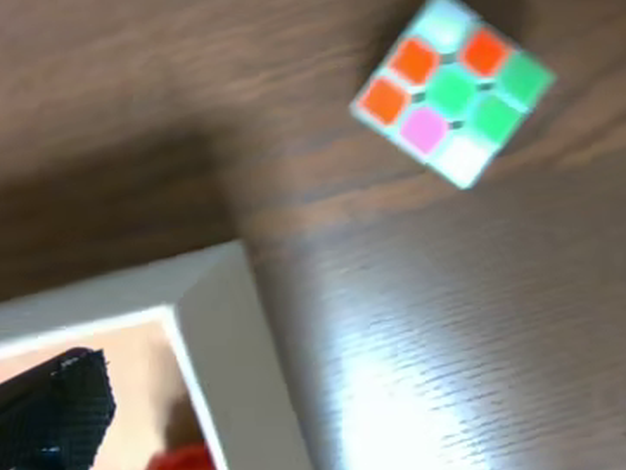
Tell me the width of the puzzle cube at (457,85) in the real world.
5.7 centimeters
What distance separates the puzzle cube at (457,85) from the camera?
21.5 centimeters
